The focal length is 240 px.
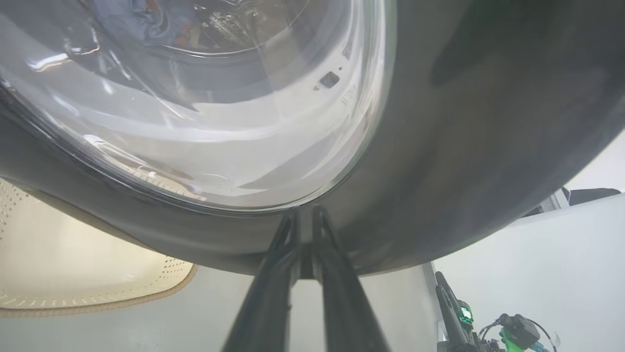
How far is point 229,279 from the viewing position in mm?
545
